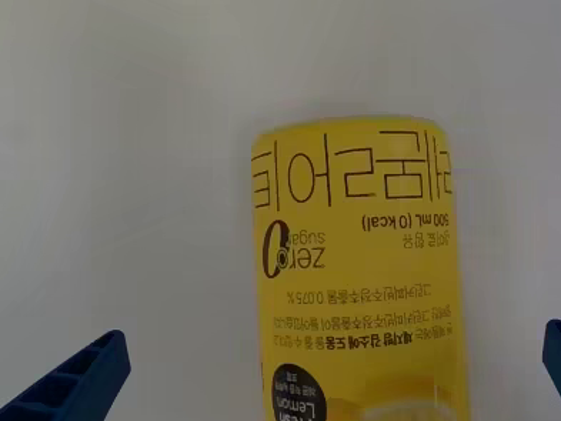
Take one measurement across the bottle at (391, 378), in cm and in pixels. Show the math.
Physical size ≈ 5.9 cm
Opposite edges: (263, 386), (465, 374)
Size in pixels = √((465 − 263)² + (386 − 374)²) = 202 px
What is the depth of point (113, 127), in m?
0.219
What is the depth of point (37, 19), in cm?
22.6
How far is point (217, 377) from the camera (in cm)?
20.5
